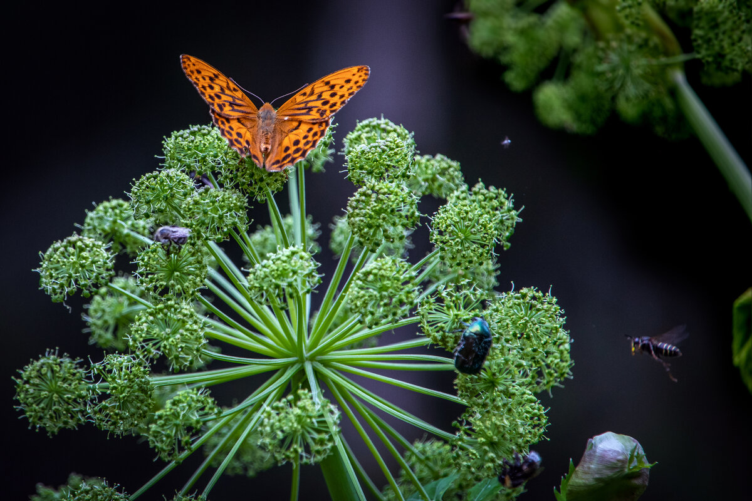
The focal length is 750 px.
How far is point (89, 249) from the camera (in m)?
0.240
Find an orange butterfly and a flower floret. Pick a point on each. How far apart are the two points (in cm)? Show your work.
Orange butterfly: at (269, 123), depth ≈ 25.0 cm
Flower floret: at (53, 392), depth ≈ 23.6 cm
Gap in the image plane ≈ 10.9 cm
Depth gap = 25.0 - 23.6 = 1.4 cm
Total distance = √(gap in the image plane² + depth gap²) = √(10.9² + 1.4²) = 11.0 cm
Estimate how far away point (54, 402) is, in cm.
23.6
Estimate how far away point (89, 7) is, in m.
0.355
